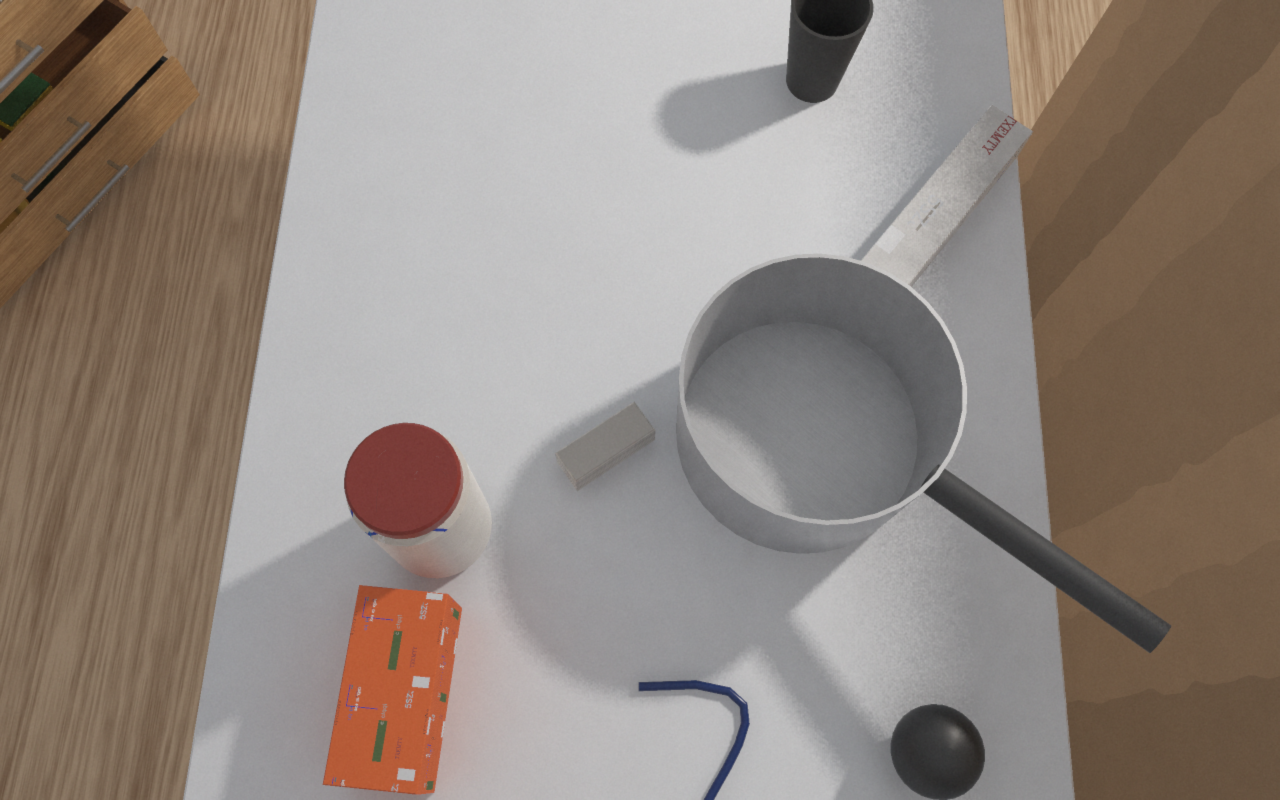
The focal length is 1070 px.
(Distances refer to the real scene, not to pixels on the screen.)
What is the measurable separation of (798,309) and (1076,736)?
890 millimetres

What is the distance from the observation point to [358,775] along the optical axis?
0.699 m

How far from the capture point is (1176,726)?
3.815 feet

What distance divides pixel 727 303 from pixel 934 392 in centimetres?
16.9

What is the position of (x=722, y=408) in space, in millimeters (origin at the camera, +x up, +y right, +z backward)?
(-7, 66, -853)

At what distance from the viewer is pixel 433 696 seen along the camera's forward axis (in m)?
0.721

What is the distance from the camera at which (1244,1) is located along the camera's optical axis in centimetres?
108.5

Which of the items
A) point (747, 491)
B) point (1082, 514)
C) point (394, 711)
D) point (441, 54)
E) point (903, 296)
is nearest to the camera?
point (394, 711)

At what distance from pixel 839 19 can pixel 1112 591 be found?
1.709 ft

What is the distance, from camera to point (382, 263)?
2.939ft

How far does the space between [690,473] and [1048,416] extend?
0.940 meters

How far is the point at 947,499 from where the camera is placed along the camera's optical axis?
0.718 meters

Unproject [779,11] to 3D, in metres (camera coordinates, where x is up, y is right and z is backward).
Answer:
(0.357, 0.128, -0.984)

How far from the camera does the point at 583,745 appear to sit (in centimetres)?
77.2

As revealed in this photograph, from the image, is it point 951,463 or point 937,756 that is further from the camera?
point 951,463

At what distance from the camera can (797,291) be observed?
2.708 ft

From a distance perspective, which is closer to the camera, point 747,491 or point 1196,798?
point 747,491
